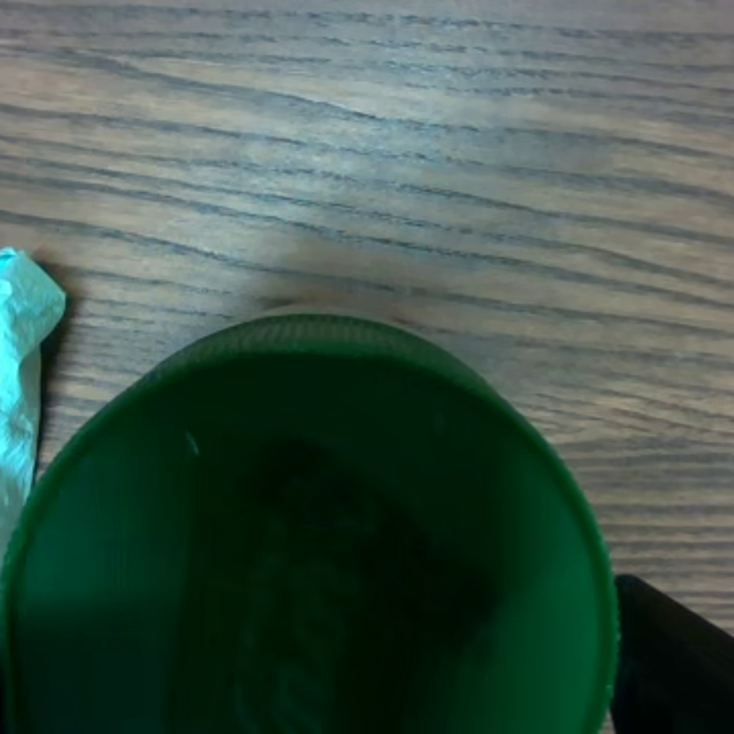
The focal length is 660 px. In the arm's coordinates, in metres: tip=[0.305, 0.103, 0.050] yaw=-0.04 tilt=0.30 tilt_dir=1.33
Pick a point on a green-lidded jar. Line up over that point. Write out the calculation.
Green-lidded jar: at (304, 563)
Where the gripper would land: (345, 607)
Error right in the picture ≈ -0.006 m
Error up in the picture ≈ 0.019 m
Picture right, in the arm's axes = (cos(yaw), sin(yaw)) = (cos(-0.04), sin(-0.04)) = (0.999, -0.040)
Picture up, in the arm's axes = (-sin(yaw), cos(yaw)) = (0.040, 0.999)
Move = error right × picture right + error up × picture up = -0.006 × (0.999, -0.040) + 0.019 × (0.040, 0.999) = (-0.005, 0.019) m
Target = tip + move = (0.305, 0.103) + (-0.005, 0.019) = (0.300, 0.122) m
Distance to move = √((-0.005)² + 0.019²) = 0.01965 m
Lined up before the move (within 0.02 m)? 0.01965 < 0.02, so yes
